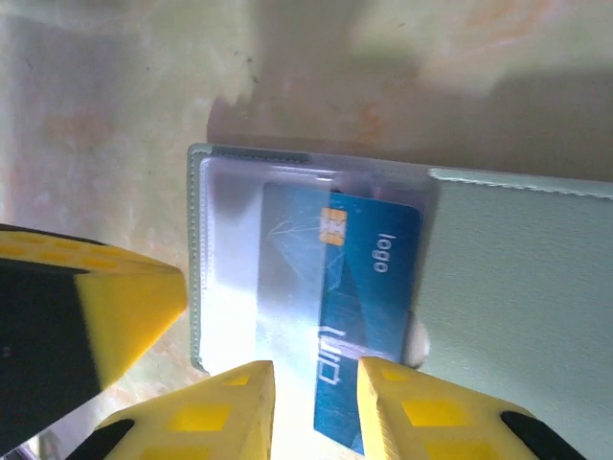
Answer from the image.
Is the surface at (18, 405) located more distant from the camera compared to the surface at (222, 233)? no
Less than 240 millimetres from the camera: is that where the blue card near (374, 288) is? yes
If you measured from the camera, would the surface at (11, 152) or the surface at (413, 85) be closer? surface at (413, 85)
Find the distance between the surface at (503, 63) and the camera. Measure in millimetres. 93
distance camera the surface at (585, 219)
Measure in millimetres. 83
